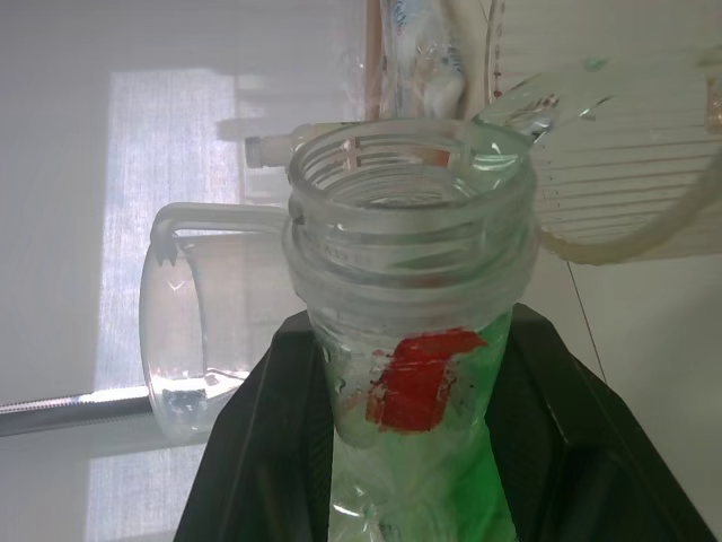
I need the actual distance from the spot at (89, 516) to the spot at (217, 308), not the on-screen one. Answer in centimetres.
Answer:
44.7
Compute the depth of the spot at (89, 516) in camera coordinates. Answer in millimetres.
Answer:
573
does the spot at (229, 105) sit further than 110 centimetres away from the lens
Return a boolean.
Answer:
False
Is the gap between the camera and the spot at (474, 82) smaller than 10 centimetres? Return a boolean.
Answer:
False
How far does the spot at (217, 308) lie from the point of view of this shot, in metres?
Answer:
0.339
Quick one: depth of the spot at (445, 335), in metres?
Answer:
0.061
